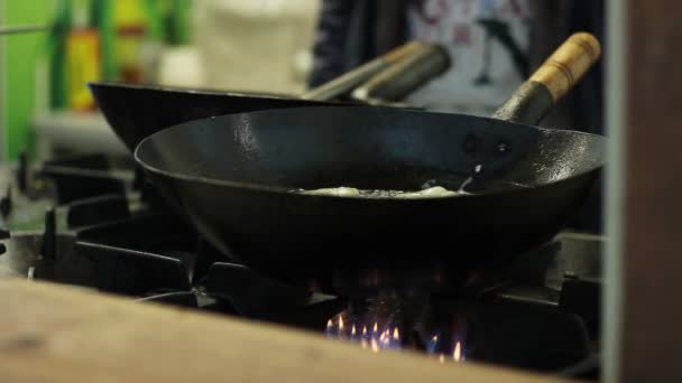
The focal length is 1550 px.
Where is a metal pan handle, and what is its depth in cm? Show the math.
Location: (361, 73)
Edge pixels: (303, 99), (423, 43)
Span in pixels = sqrt((423 - 303)^2 + (99 - 43)^2) = 132 px
Physical span ≈ 13.5 cm
Depth = focal length * physical span / span in pixels = 1550 * 13.5 / 132 = 158.5 cm
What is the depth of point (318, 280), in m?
1.09
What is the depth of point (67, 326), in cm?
89.9
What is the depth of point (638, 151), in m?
0.85
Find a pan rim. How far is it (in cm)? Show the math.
Location: (335, 196)
Edge pixels: (137, 162), (605, 166)
Span in pixels = sqrt((605 - 137)^2 + (166 - 162)^2) = 468 px
Physical span ≈ 31.6 cm
Depth = focal length * physical span / span in pixels = 1550 * 31.6 / 468 = 104.7 cm
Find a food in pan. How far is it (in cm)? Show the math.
Location: (383, 193)
Edge pixels: (293, 190), (466, 193)
Span in pixels = sqrt((466 - 293)^2 + (193 - 190)^2) = 173 px
Physical span ≈ 13.2 cm
Depth = focal length * physical span / span in pixels = 1550 * 13.2 / 173 = 118.3 cm
